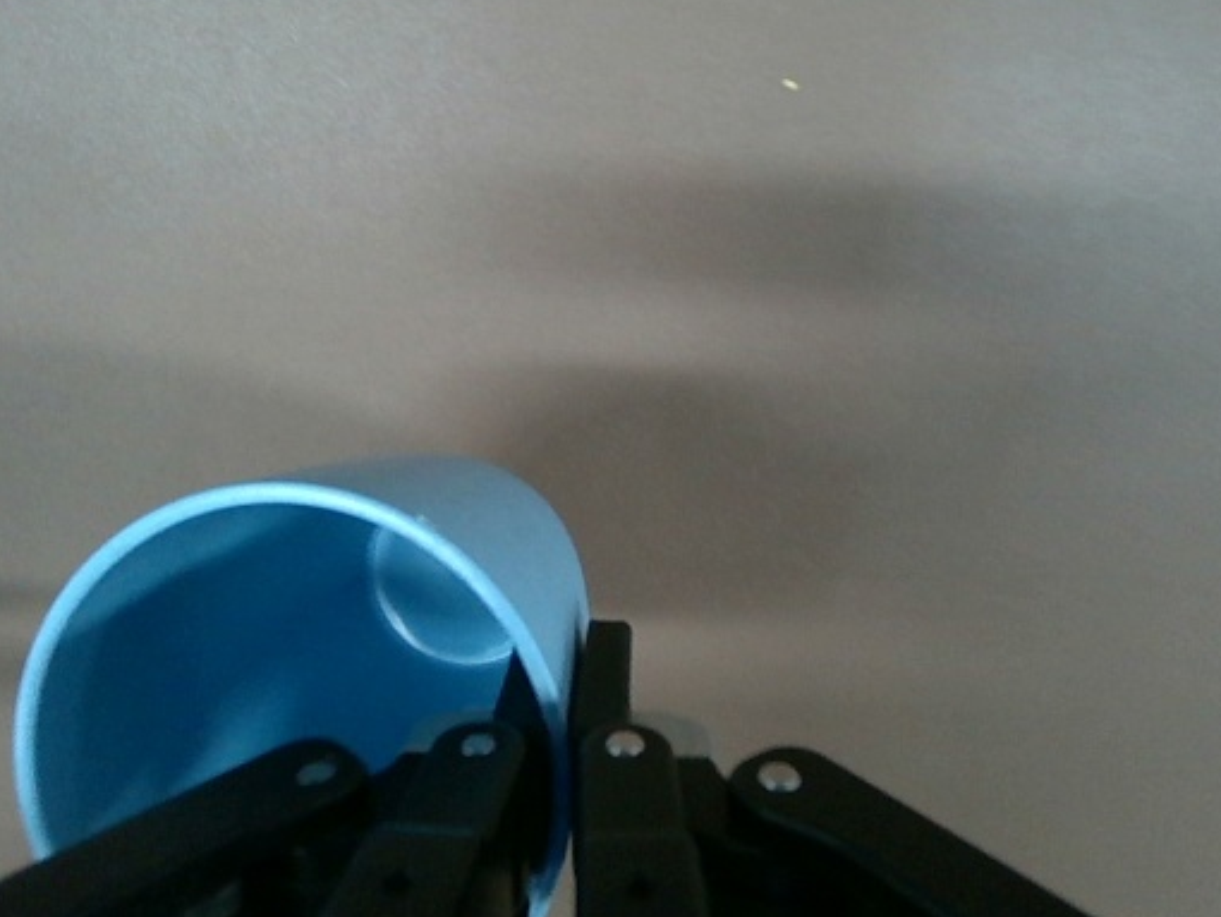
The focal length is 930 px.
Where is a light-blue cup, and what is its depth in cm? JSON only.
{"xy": [269, 616], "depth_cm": 18.6}
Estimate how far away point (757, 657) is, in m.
0.299
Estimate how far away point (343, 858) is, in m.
0.109
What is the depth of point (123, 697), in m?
0.149
